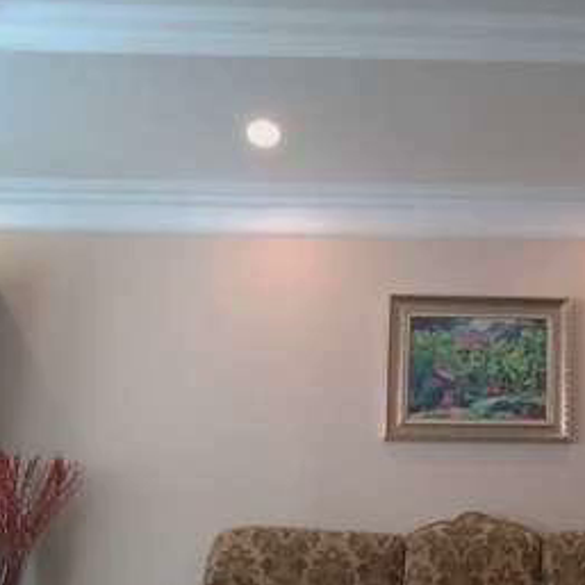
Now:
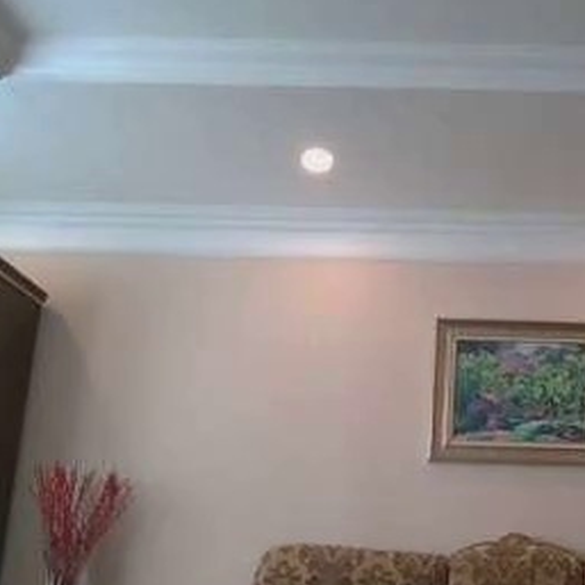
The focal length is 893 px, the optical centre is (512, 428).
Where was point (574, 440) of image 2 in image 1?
[531, 416]
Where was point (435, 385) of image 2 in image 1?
[389, 363]
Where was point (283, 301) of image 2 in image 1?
[232, 279]
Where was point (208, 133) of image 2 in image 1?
[148, 104]
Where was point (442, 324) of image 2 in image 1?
[396, 300]
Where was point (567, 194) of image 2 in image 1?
[521, 167]
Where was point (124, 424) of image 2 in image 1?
[69, 407]
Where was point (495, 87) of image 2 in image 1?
[443, 57]
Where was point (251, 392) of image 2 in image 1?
[200, 372]
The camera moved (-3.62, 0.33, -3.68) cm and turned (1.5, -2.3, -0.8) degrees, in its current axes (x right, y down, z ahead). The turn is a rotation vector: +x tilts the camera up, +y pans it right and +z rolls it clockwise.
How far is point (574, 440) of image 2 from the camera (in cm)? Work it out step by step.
Match in image 1: (531, 416)
Lens distortion: small
With the camera's turn undone = (531, 416) rotated by (-1.5, 2.3, 0.8) degrees = (567, 440)
Disparity in x = 567 - 574 = -7 px, too small to triangulate
Depth by eye ≈ 380.8 cm
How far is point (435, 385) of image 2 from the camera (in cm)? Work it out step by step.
Match in image 1: (389, 363)
Lens distortion: small
With the camera's turn undone = (389, 363) rotated by (-1.5, 2.3, 0.8) degrees = (426, 385)
Disparity in x = 426 - 435 = -9 px, too small to triangulate
Depth by eye ≈ 386.3 cm
